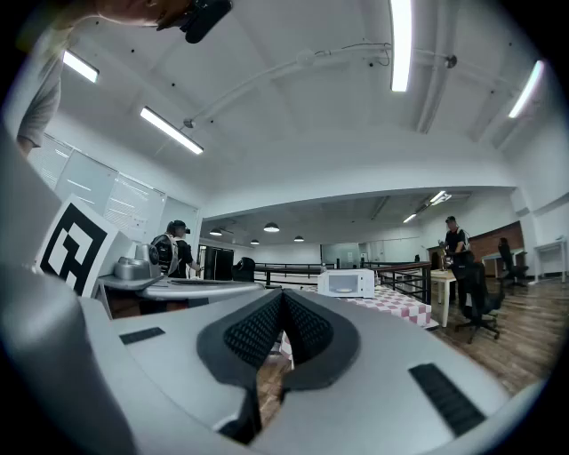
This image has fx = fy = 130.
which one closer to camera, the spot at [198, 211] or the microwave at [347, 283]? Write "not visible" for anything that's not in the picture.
The microwave at [347, 283] sits closer.
